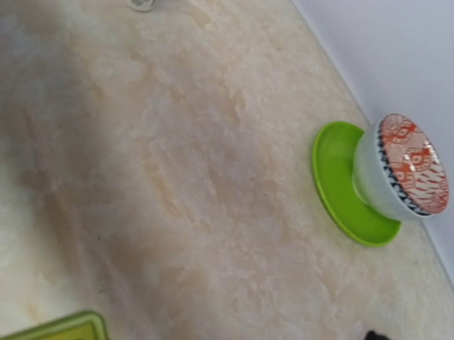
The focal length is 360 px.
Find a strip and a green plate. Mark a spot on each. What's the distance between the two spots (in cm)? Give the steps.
Strip: pixel (67, 328), depth ≈ 21.2 cm
Green plate: pixel (340, 192), depth ≈ 39.0 cm
Offset across the image ≈ 24.3 cm
Depth offset = 39.0 − 21.2 = 17.8 cm
Straight-line distance = √(offset across the image² + depth offset²) = √(24.3² + 17.8²) = 30.1 cm
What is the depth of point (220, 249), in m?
0.292
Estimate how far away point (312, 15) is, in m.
0.531
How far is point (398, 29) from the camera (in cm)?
43.8
